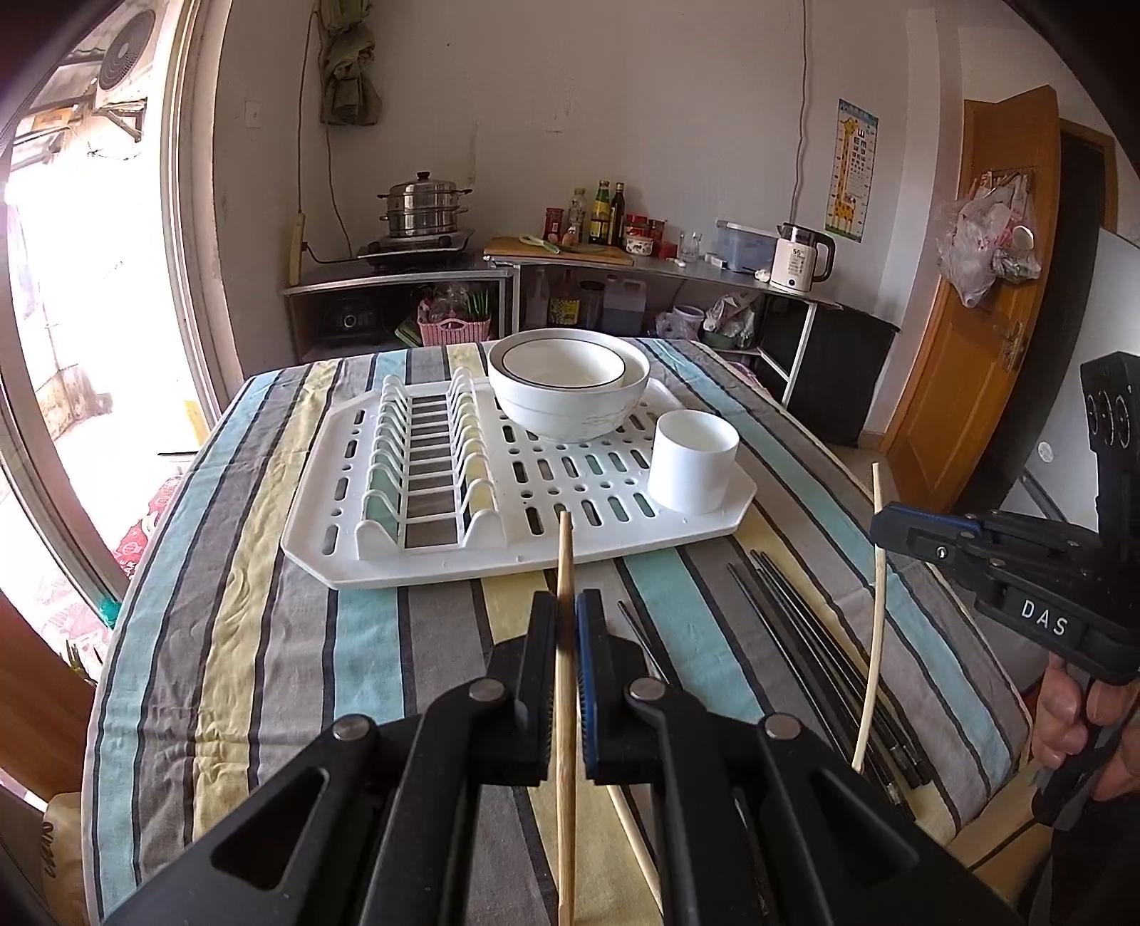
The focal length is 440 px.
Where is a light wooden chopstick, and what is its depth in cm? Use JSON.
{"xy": [566, 712], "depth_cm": 10.9}
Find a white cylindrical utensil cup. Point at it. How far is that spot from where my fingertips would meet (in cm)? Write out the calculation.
Where the fingertips would meet: at (562, 603), depth ≈ 13.1 cm
White cylindrical utensil cup: at (695, 464), depth ≈ 31.4 cm
Forward = object depth − fingertip depth = 31.4 − 13.1 = 18.3 cm
Right of the fingertips ≈ 9.7 cm
Down from the fingertips ≈ -5.4 cm
Total distance = √(forward² + right² + down²) = √(18.3² + 9.7² + (-5.4)²) = 21.4 cm
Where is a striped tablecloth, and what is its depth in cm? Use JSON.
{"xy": [236, 641], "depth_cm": 22.4}
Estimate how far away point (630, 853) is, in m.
0.158
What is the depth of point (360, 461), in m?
0.372
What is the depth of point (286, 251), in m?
0.992
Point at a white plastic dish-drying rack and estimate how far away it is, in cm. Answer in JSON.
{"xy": [514, 540], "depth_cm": 31.2}
